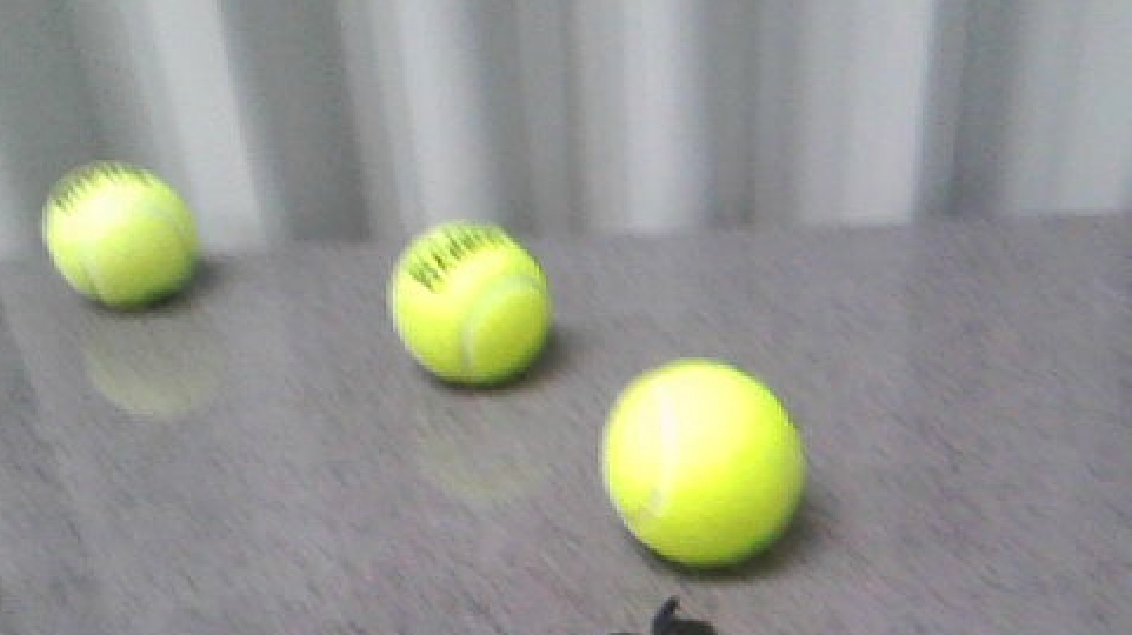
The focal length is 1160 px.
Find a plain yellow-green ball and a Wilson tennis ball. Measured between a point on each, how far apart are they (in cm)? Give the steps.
Plain yellow-green ball: at (702, 459), depth ≈ 36.8 cm
Wilson tennis ball: at (121, 238), depth ≈ 56.3 cm
Offset across the image ≈ 28.6 cm
Depth offset = 56.3 - 36.8 = 19.5 cm
Distance = √(offset across the image² + depth offset²) = √(28.6² + 19.5²) = 34.6 cm
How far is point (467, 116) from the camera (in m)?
0.65
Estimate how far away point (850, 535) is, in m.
0.41
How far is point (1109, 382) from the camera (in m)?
0.50
